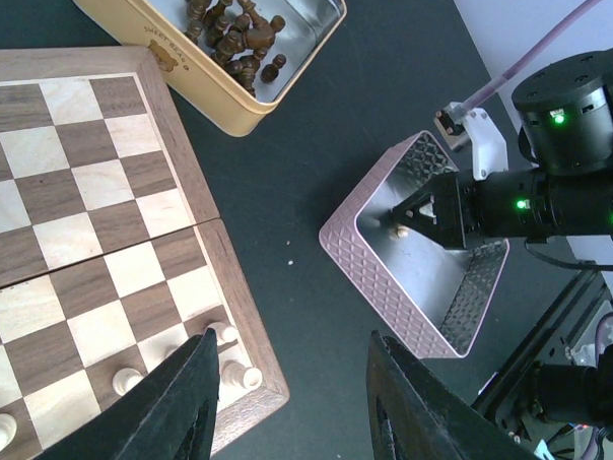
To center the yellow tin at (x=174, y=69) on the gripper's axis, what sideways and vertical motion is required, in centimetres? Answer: Left: 9.7 centimeters, then up: 4.3 centimeters.
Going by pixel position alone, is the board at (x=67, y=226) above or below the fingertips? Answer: Above.
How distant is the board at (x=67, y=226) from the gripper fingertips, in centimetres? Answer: 19.9 centimeters.
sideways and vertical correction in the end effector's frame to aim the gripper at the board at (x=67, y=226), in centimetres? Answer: Left: 13.8 centimeters, then down: 3.6 centimeters.
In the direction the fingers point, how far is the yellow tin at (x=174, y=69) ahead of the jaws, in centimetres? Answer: 25.8 centimeters.
